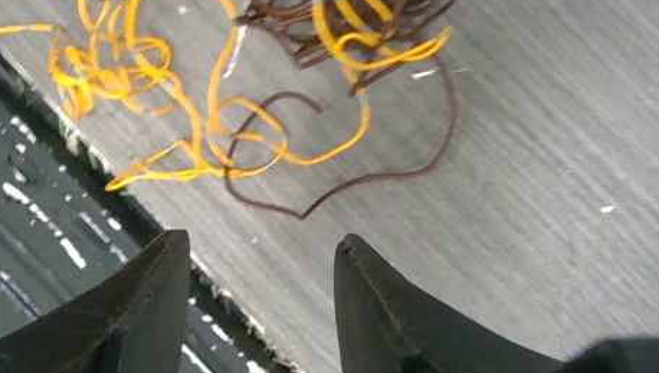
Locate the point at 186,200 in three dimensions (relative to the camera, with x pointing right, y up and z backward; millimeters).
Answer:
(-58, -6, -247)

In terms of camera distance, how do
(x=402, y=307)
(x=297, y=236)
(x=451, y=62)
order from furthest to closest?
(x=297, y=236), (x=451, y=62), (x=402, y=307)

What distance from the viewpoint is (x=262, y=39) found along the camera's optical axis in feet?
0.757

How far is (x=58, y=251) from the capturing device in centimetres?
25.9

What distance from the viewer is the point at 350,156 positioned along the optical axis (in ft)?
0.769

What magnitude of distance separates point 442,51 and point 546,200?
6.4 centimetres

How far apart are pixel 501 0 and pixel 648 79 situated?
55 mm

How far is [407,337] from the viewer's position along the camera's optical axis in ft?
0.277

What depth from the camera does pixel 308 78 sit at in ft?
0.758

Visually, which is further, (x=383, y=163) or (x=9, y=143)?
(x=9, y=143)

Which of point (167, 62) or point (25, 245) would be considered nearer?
point (167, 62)

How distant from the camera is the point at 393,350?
0.260 ft

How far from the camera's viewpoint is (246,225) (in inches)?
9.66

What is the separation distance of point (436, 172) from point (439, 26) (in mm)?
52

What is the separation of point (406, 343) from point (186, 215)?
181mm

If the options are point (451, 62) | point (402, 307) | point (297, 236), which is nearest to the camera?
point (402, 307)

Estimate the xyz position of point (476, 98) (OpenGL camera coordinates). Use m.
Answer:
(0.051, 0.031, -0.224)

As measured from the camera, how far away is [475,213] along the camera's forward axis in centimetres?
23.2

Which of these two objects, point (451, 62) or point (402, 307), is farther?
point (451, 62)

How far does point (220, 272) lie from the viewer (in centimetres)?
25.1

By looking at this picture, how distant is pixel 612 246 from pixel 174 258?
0.166m

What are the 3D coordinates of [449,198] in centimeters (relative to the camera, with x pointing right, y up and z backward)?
(4.3, -0.4, -23.2)

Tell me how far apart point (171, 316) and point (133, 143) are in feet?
0.478
